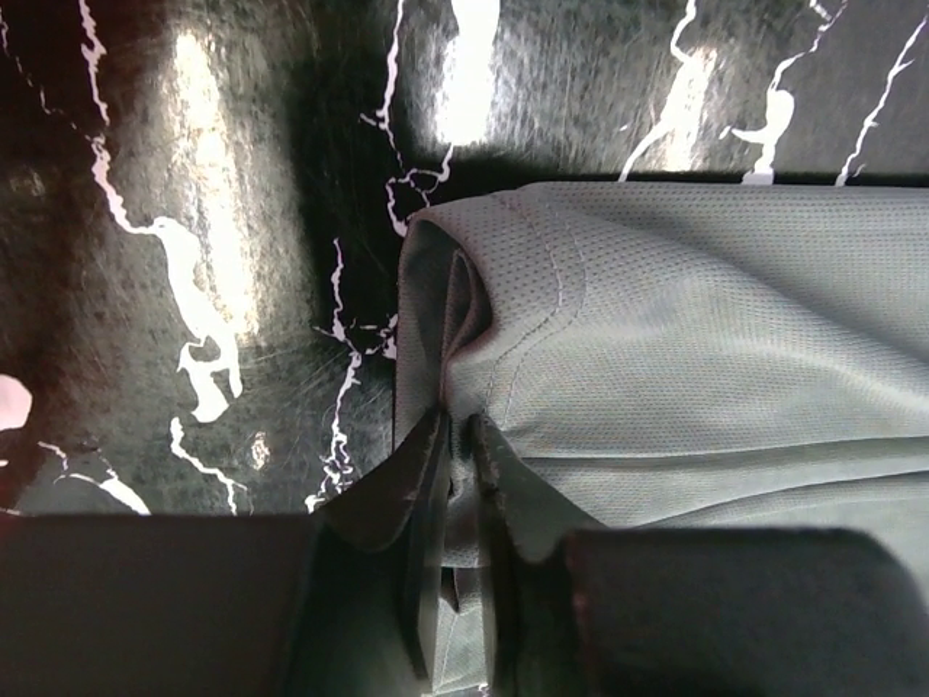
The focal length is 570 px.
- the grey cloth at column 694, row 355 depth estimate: 147 mm
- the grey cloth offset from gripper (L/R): Right 61 mm
